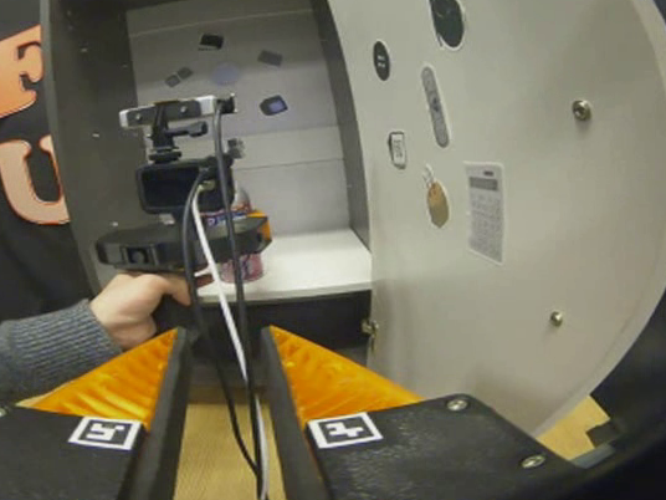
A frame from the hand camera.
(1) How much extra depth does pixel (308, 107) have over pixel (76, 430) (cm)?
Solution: It's 72 centimetres farther away.
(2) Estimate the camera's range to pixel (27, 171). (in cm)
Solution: The camera is 83 centimetres from pixel (27, 171).
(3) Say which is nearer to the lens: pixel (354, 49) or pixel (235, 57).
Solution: It's pixel (354, 49).
